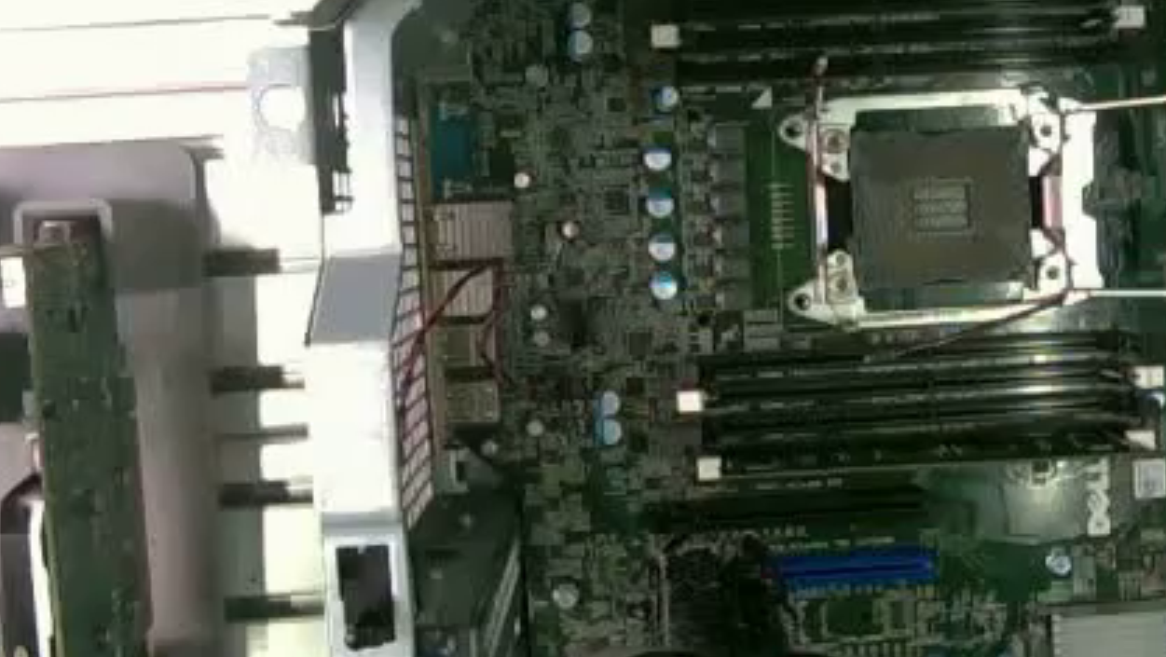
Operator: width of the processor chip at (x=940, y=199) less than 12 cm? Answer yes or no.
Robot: yes
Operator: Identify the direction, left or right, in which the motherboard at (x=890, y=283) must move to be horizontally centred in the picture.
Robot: left
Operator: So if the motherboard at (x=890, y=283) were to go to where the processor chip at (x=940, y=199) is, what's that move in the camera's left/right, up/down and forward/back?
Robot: 1.6 cm to the right, 2.7 cm up and 0.1 cm back
